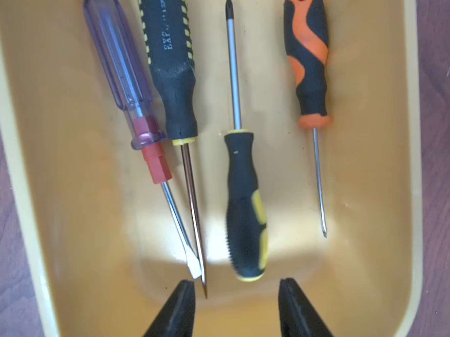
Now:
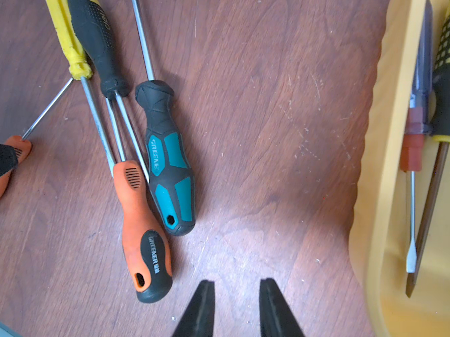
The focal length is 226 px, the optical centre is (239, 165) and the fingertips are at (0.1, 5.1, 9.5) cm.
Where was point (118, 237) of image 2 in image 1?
out of view
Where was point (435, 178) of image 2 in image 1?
[187, 181]
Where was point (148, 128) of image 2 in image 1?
out of view
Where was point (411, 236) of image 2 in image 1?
[183, 242]
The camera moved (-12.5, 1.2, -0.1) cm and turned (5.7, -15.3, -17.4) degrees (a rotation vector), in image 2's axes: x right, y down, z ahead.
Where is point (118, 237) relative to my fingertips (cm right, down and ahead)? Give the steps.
Same point in image 1: out of view, so can't triangulate
Depth ≈ 19.4 cm
Right of the camera ≈ -10.3 cm
Down from the camera ≈ 5.8 cm
Offset = (right, down, depth) - fingertips = (-10.3, 5.8, 19.4) - (0.1, 5.1, 9.5) = (-10.4, 0.7, 9.9) cm
If I closed now, would that point be between the fingertips? no
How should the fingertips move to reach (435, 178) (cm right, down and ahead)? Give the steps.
Same point in image 1: (187, 181)
Lens distortion: small
With the camera's turn undone = (187, 181) rotated by (-5.7, 15.3, 17.4) degrees = (241, 196)
Shift in x = 241 - 435 = -194 px
Pixels from centre = 241 - 239 = 2 px
Depth = (focal length · move right - pixels from centre · move ahead) / shift = (226 · (-12.5) - 2 · (-0.1)) / (-194) = (-2825 - (-0.2)) / (-194) = -2824.8 / (-194) = 14.6 cm
Right of the camera = (x - centre x) · depth / focal length = (435 - 239) · 14.6 / 226 = 12.7 cm
Down from the camera = (y - centre y) · depth / focal length = (178 - 165) · 14.6 / 226 = 0.8 cm
Offset = (right, down, depth) - fingertips = (12.7, 0.8, 14.6) - (0.1, 5.1, 9.5) = (12.6, -4.3, 5.1) cm
If I closed now, would that point be between the fingertips? no
